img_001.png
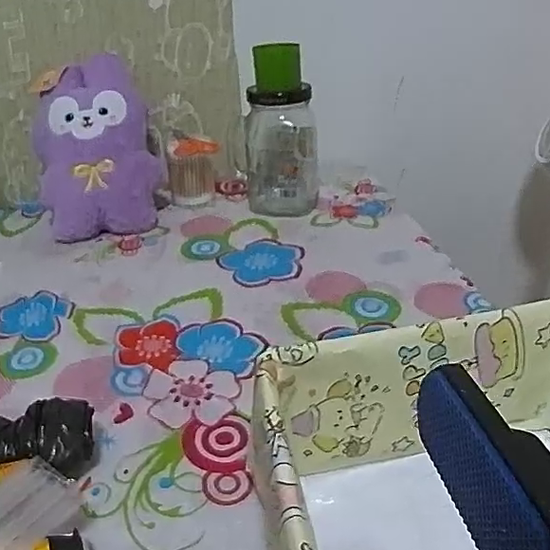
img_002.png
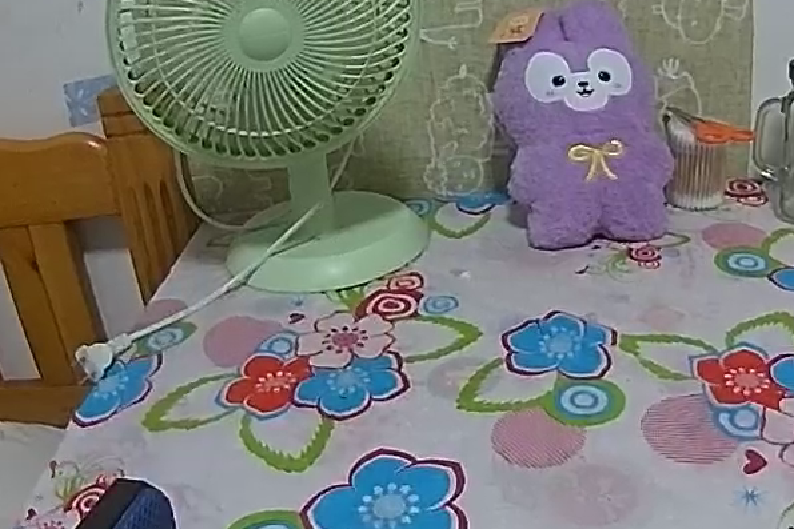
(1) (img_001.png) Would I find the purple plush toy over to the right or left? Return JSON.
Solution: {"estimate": "left"}
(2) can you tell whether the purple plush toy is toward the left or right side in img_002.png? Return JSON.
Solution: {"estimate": "right"}
